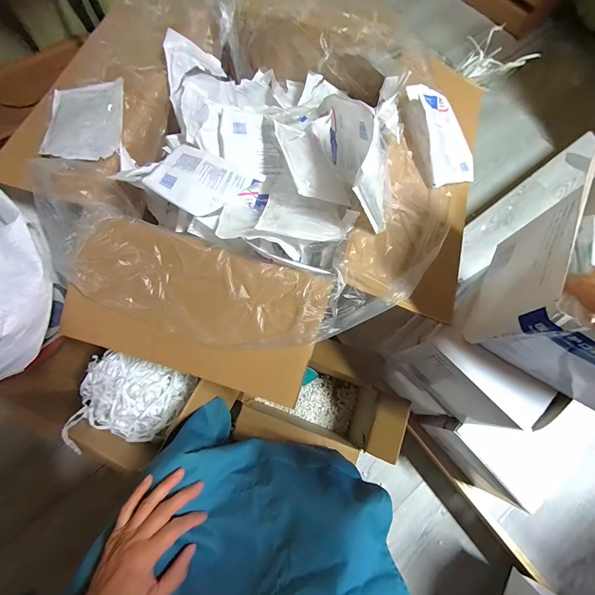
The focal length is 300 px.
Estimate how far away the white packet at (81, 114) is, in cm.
49.8
